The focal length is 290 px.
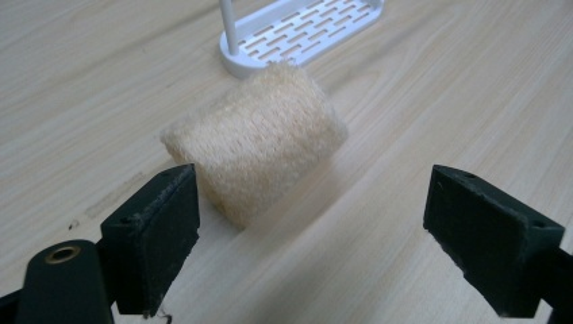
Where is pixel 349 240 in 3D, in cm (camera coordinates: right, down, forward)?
(3.6, 4.4, 16.3)

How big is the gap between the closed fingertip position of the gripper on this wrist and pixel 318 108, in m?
0.043

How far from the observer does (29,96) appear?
225 mm

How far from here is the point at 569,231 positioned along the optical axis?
165 millimetres

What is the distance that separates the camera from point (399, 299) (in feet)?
0.484

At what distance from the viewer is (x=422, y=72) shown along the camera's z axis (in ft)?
0.764

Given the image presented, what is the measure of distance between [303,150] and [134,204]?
0.282 ft

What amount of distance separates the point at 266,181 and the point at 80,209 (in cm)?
12.3

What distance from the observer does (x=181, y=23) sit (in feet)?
0.891

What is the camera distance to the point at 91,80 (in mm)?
233

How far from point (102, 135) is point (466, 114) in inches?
10.26

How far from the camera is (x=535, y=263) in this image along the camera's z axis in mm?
63

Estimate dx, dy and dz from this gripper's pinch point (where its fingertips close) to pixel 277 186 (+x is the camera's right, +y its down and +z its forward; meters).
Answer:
(-0.014, 0.006, 0.027)

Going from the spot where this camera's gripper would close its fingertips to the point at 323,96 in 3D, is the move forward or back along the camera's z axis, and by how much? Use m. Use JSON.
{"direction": "forward", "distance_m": 0.031}

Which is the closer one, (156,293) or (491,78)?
(156,293)

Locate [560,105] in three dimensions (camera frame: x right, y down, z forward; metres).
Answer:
(0.202, -0.041, 0.214)

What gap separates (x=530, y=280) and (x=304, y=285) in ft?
0.345

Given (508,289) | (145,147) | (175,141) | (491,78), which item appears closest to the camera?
(508,289)

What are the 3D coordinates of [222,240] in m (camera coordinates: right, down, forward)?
(-0.035, 0.045, 0.164)

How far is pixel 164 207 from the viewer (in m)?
0.072

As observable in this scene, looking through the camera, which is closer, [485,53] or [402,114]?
[402,114]

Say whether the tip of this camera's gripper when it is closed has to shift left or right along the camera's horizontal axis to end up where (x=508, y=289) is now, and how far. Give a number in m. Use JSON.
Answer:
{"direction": "right", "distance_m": 0.040}

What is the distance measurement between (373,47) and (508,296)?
0.738 ft

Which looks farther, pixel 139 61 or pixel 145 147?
pixel 139 61

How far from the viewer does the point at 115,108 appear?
0.712ft

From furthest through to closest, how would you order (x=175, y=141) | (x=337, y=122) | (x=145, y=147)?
(x=145, y=147)
(x=337, y=122)
(x=175, y=141)
